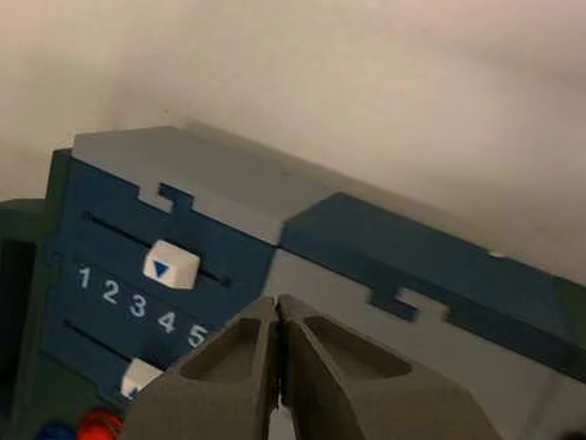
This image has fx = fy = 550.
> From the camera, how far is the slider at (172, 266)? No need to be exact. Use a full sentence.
Along the camera's viewing axis, the slider at (172, 266) is 20 centimetres out.
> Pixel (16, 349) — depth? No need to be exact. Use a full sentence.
In camera coordinates, pixel (16, 349) has a depth of 29 centimetres.
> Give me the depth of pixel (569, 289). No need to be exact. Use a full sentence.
The z-distance from the camera to pixel (569, 289) is 22 centimetres.
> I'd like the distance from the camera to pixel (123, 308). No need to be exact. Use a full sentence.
Pixel (123, 308) is at a depth of 23 centimetres.
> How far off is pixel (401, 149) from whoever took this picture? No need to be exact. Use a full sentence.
The depth of pixel (401, 149) is 26 centimetres.
